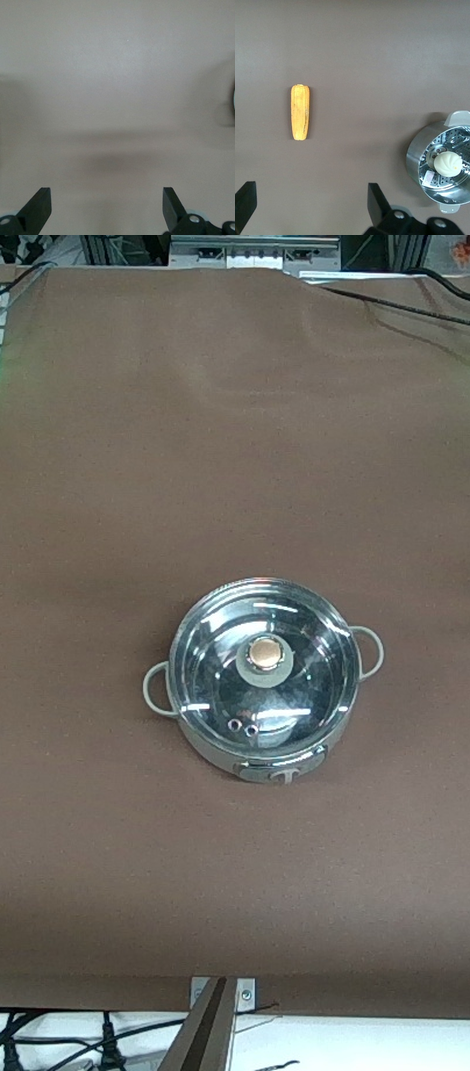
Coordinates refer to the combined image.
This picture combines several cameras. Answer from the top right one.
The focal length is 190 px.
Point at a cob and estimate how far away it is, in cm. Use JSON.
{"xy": [299, 112], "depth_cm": 51.0}
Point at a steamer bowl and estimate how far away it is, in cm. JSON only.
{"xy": [416, 157], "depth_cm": 54.4}
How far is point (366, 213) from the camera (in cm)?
63.2
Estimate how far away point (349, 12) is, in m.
0.513
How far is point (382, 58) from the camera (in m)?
0.540
